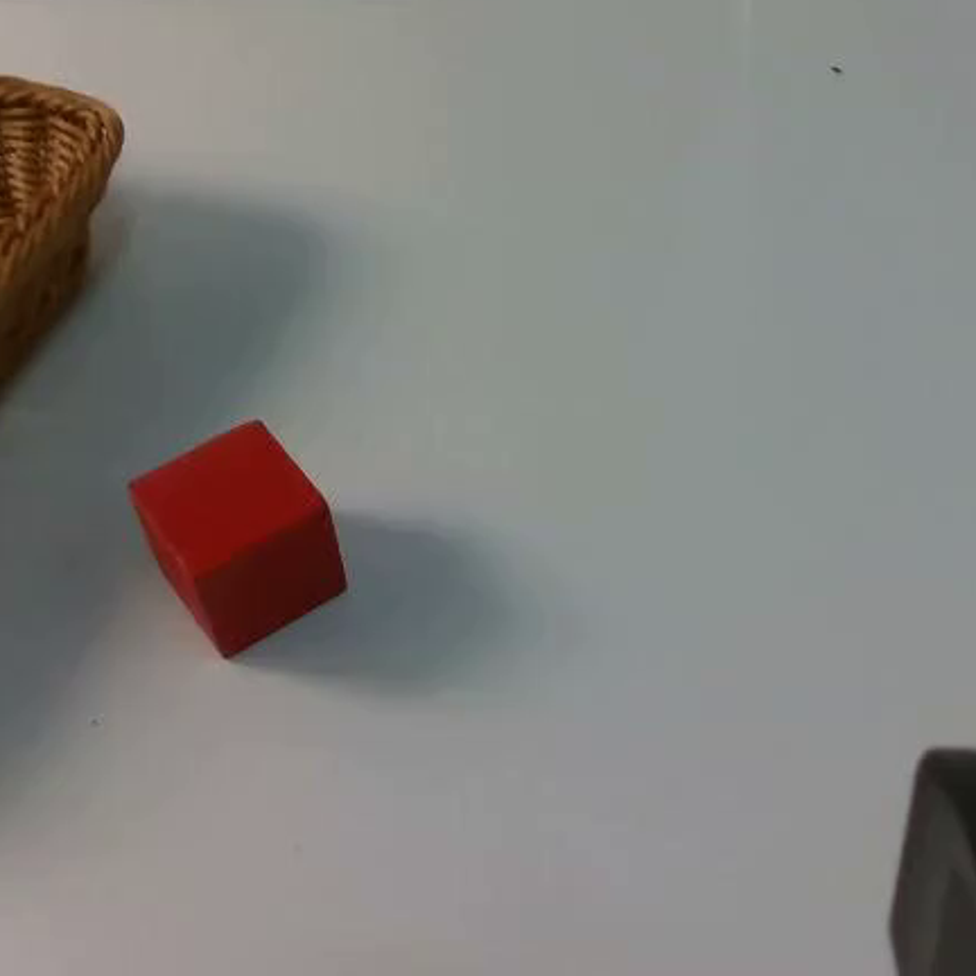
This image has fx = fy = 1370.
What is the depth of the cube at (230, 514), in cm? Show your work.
Physical size ≈ 6.8 cm
Edges: (193, 450), (293, 621)
Size in the image = sqrt((293 - 193)^2 + (621 - 450)^2) = 198 px
Distance = focal length * physical size / size in the image = 1370 * 6.8 / 198 = 47.1 cm
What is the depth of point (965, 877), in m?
0.102
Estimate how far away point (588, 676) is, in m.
0.457
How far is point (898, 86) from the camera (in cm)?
66.1
